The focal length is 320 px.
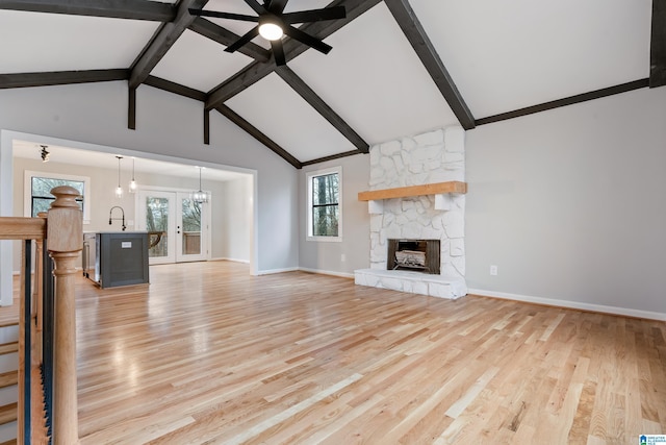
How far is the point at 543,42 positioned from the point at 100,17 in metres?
4.45

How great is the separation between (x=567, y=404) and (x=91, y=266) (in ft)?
22.7

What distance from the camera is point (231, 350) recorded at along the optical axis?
246 centimetres

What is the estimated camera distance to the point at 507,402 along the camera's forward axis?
1.74 metres

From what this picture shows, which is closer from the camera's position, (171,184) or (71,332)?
(71,332)

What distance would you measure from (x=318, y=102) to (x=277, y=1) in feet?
7.60

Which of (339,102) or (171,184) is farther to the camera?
(171,184)

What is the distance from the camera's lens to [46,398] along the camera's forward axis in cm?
128

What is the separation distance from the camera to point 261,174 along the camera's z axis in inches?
255

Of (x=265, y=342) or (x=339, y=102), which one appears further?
(x=339, y=102)

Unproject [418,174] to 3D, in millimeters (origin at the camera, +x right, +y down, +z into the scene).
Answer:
(1348, -752, 4992)

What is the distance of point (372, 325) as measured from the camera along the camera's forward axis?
306cm

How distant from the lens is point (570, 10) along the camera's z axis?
9.61 feet

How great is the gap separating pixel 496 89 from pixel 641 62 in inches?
50.9

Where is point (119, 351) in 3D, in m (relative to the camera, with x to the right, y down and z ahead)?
(-1.65, 0.99, 2.45)

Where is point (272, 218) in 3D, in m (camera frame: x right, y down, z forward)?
(-1.27, -0.09, 6.66)

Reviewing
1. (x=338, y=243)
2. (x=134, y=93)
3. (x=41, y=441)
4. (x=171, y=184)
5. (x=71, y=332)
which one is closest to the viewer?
(x=71, y=332)

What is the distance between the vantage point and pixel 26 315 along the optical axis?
40.6 inches

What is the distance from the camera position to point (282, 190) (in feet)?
22.5

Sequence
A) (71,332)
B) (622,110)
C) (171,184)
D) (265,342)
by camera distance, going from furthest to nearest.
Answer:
1. (171,184)
2. (622,110)
3. (265,342)
4. (71,332)

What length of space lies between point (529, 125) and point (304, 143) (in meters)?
3.83

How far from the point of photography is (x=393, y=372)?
82.0 inches

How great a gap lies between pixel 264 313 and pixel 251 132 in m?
3.99
